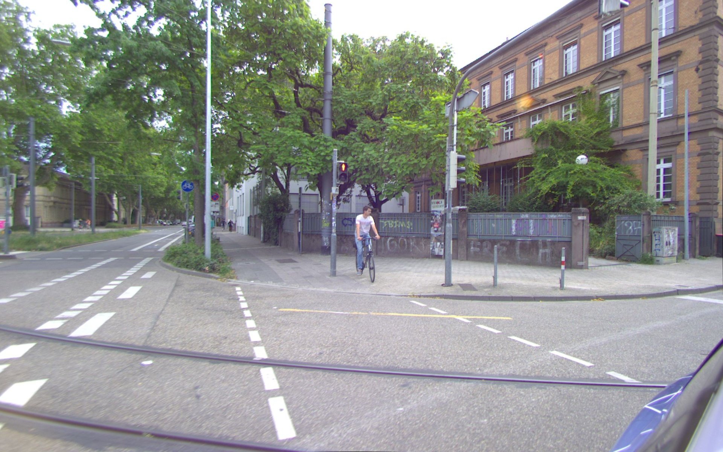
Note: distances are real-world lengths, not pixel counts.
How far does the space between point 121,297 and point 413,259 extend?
9191 millimetres

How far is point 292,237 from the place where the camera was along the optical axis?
18219 mm

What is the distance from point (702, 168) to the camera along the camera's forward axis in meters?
18.3

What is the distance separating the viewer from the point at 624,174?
19535 millimetres

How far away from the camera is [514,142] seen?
84.2ft

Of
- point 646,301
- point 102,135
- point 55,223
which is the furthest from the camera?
point 55,223

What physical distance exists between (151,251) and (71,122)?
83.4 ft

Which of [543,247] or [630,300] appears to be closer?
[630,300]

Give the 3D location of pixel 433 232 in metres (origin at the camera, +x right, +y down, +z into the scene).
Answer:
(2.88, 0.40, 14.03)

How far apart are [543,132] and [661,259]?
11.0 meters

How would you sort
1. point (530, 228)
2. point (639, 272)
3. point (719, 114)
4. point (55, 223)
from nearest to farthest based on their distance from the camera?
point (639, 272)
point (530, 228)
point (719, 114)
point (55, 223)

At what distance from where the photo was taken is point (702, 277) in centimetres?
1122

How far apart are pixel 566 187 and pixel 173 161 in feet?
61.4

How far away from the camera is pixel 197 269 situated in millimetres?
11298

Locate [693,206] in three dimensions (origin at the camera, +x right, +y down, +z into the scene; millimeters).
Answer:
(16783, -725, 18654)

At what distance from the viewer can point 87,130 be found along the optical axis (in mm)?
42434

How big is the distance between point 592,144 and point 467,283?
1825 centimetres

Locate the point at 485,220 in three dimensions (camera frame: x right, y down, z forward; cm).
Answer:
(467, -4, 1358)

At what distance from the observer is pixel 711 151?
58.9 feet

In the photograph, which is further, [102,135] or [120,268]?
[102,135]

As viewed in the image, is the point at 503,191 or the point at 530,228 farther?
the point at 503,191

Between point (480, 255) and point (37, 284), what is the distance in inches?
515

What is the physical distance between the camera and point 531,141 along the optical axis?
24329 millimetres
